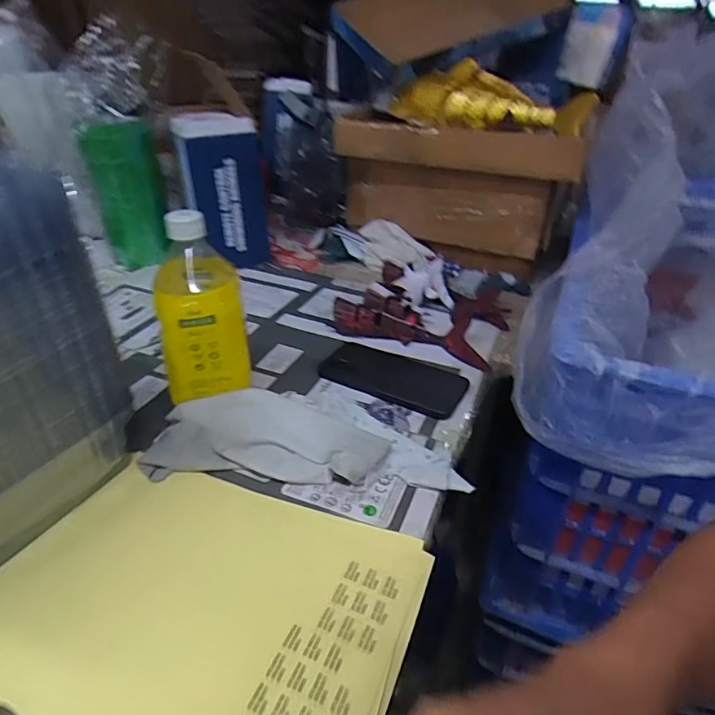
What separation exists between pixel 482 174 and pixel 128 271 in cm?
57.7

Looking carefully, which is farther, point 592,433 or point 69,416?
point 592,433

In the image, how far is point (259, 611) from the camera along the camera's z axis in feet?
1.131

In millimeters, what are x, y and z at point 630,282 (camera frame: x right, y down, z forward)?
(297, -82, 541)

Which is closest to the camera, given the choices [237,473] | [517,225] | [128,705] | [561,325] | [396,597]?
[128,705]

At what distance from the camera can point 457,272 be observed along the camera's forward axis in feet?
2.795

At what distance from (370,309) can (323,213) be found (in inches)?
15.60

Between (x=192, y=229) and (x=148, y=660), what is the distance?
1.052ft

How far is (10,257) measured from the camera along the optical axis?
0.993 ft

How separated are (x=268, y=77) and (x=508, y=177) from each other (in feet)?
1.884

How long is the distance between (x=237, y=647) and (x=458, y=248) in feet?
2.251

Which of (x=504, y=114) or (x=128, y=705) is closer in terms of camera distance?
(x=128, y=705)

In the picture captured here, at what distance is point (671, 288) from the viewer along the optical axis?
110.9 cm

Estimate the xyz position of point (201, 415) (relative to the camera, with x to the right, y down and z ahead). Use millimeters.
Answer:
(-149, 55, 474)

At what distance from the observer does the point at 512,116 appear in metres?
0.703

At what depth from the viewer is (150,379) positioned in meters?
0.565

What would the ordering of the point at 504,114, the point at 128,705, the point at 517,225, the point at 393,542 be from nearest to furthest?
the point at 128,705
the point at 393,542
the point at 504,114
the point at 517,225

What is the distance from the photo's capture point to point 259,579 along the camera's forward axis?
0.368 m

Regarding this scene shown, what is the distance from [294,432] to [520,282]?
53.6 centimetres

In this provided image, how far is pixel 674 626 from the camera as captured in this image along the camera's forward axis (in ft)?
0.818

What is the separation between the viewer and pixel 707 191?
1001mm

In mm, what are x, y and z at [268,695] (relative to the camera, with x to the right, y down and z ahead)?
(-54, 202, 298)
